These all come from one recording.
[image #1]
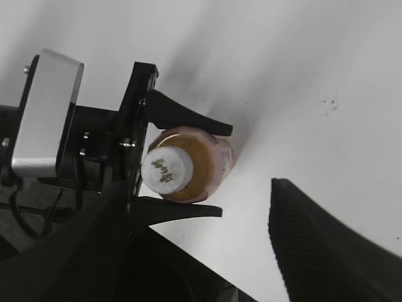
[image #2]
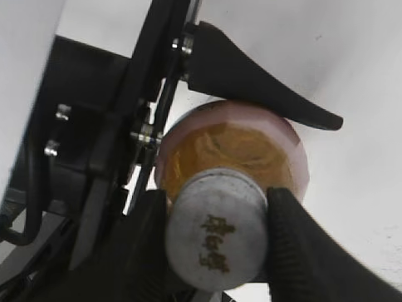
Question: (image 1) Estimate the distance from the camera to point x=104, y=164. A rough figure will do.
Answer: roughly 208 millimetres

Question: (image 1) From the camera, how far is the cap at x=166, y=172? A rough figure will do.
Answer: roughly 179 millimetres

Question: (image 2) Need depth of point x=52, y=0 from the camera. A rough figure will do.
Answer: roughly 82 millimetres

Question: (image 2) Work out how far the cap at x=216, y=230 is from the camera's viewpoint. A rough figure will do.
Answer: roughly 105 millimetres

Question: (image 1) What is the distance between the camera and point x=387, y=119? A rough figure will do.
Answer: roughly 359 millimetres

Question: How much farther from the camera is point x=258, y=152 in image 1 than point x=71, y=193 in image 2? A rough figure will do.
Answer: 250 millimetres

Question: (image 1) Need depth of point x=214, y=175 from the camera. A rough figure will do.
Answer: roughly 224 millimetres

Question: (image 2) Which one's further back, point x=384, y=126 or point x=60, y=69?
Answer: point x=384, y=126

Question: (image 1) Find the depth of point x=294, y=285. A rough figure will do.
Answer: roughly 96 millimetres

